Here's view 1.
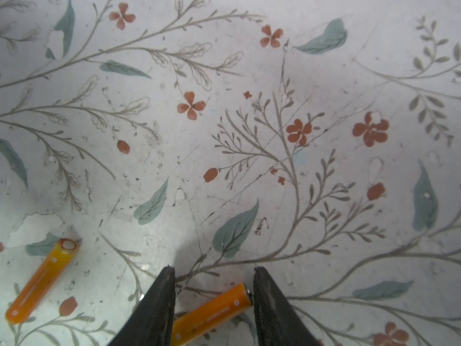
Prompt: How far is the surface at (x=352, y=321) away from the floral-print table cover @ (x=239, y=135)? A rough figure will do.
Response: 103 millimeters

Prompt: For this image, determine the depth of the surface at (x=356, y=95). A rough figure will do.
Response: 105 millimeters

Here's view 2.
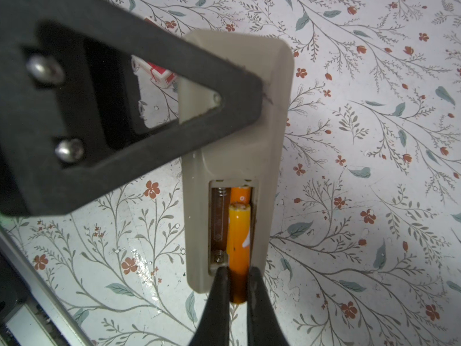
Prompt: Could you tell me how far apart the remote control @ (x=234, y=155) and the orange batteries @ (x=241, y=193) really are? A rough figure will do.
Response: 19 millimeters

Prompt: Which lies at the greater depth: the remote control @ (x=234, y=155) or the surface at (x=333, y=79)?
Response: the surface at (x=333, y=79)

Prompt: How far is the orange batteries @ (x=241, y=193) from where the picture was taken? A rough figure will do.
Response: 94 millimeters

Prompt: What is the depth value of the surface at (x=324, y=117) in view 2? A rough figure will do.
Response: 253 millimeters

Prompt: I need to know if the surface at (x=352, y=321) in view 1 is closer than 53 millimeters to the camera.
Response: no

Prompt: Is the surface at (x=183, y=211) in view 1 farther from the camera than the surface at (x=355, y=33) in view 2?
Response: no

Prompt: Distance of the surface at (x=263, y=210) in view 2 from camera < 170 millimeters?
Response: yes

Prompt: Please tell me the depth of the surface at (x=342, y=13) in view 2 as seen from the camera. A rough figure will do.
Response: 298 millimeters

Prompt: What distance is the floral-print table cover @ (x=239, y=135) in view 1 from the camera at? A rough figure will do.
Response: 102 millimeters

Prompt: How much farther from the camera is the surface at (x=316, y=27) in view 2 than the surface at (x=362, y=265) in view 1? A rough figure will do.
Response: 188 millimeters

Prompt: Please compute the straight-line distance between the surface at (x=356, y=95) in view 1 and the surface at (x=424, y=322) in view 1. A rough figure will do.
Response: 108 millimeters

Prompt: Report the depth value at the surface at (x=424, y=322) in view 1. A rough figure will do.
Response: 103 millimeters

